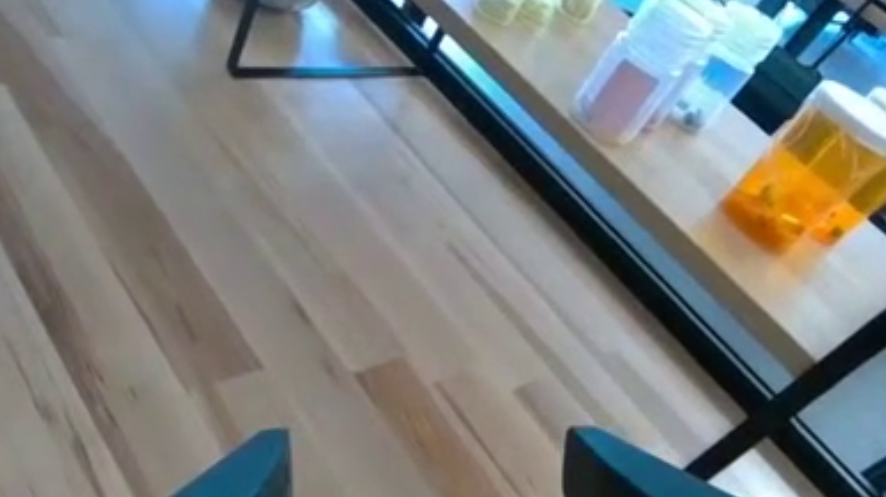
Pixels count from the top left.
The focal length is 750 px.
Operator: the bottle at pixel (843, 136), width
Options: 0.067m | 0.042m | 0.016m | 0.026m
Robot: 0.042m
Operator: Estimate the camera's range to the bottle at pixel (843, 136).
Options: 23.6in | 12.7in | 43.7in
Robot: 12.7in
